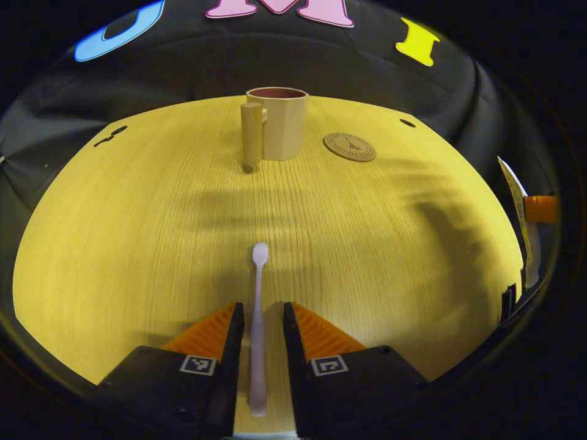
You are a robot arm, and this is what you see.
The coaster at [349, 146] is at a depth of 0.279 m.
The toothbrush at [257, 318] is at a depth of 0.125 m.
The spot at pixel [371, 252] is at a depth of 0.169 m.
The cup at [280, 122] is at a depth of 0.190 m.
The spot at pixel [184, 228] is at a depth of 0.166 m.
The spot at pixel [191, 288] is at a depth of 0.134 m.
